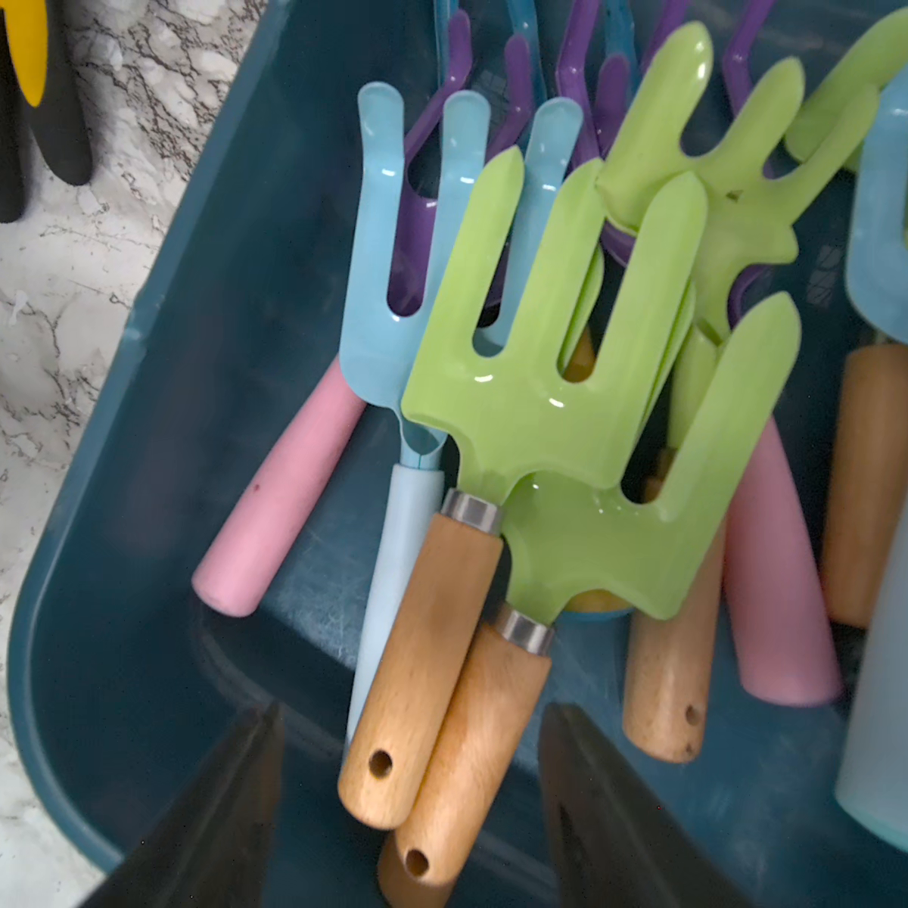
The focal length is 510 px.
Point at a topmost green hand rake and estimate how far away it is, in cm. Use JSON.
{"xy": [522, 421], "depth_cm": 15.0}
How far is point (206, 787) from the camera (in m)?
0.072
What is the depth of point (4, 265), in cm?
22.5
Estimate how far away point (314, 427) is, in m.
0.177
